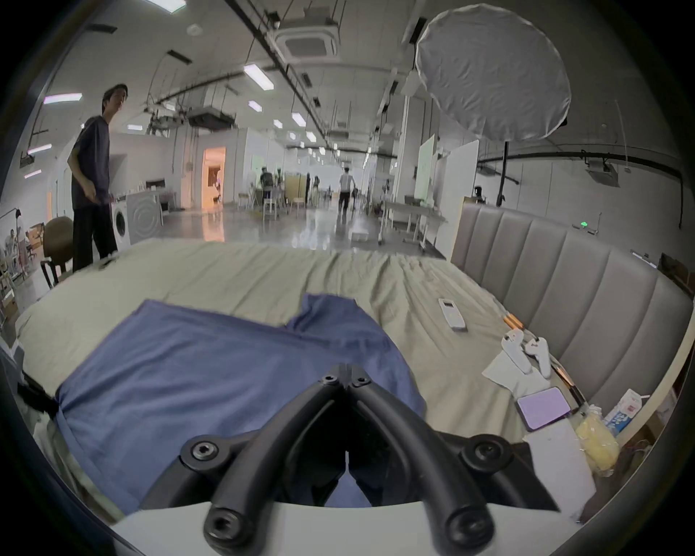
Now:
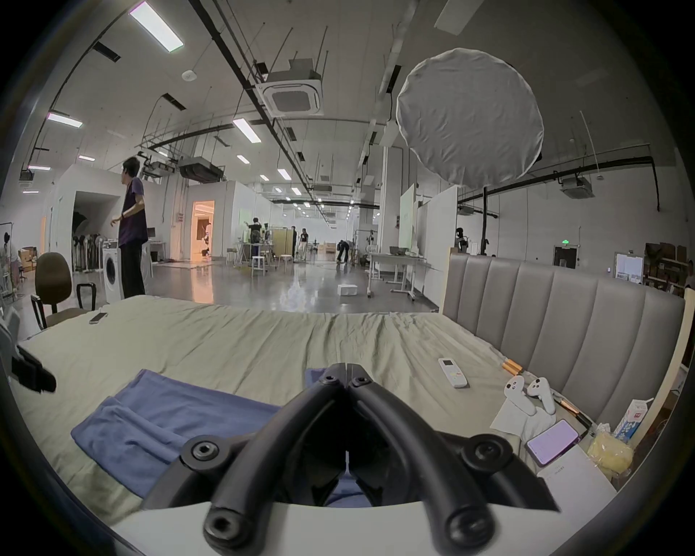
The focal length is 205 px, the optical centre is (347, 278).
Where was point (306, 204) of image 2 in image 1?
[322, 151]
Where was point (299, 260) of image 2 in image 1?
[312, 206]
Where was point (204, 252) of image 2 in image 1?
[216, 199]
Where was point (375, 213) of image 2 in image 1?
[392, 162]
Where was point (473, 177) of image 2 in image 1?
[494, 130]
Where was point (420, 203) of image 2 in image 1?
[440, 156]
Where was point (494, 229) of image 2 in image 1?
[514, 194]
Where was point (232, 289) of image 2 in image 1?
[243, 233]
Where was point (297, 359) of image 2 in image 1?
[296, 286]
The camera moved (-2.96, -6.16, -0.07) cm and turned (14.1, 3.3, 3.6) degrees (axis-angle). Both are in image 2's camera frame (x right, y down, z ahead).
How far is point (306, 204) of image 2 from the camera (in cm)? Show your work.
Same point in image 1: (322, 151)
Lens distortion: too large to triangulate
Depth ≈ 712.6 cm
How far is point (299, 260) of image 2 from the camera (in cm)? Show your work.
Same point in image 1: (312, 206)
Lens distortion: small
Without the rotation = (312, 206) rotated by (-14.1, -3.3, -3.6) degrees = (299, 261)
Parallax in y = 261 - 260 = 1 px, too small to triangulate
Depth ≈ 686.1 cm
